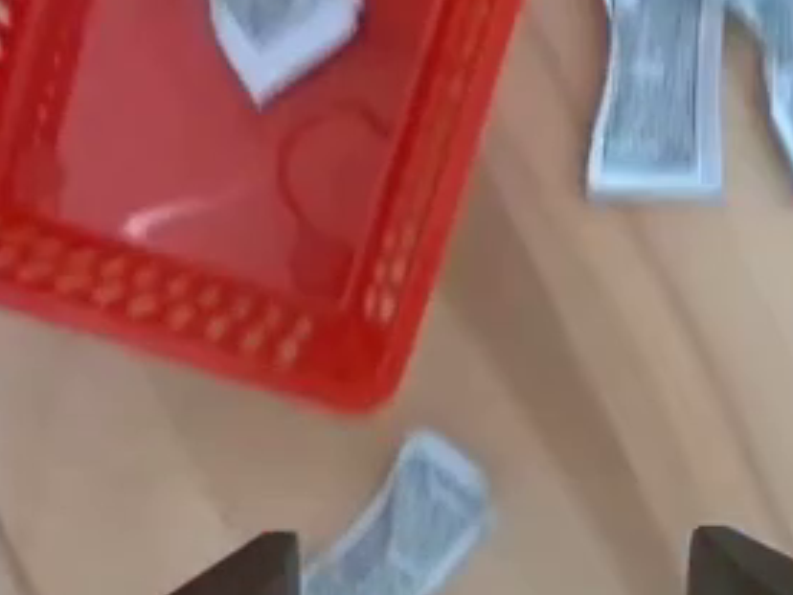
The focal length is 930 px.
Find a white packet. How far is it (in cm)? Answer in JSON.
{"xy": [406, 544], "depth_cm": 21.7}
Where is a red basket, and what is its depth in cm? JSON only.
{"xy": [24, 148], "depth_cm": 20.7}
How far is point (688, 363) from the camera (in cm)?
21.9
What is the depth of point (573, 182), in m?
0.214
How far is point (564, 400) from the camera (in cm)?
21.9
